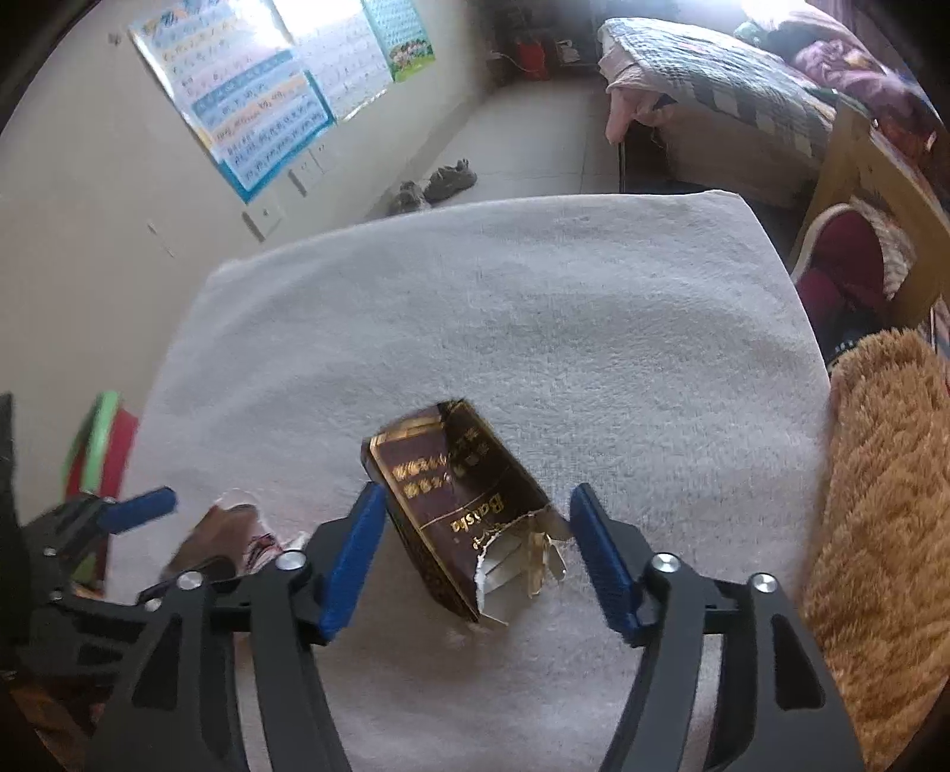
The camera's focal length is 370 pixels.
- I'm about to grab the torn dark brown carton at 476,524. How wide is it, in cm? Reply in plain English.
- The torn dark brown carton at 476,524 is approximately 5.0 cm in width.
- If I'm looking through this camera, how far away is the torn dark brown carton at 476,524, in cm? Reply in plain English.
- The distance between the camera and the torn dark brown carton at 476,524 comes out to 11.8 cm.
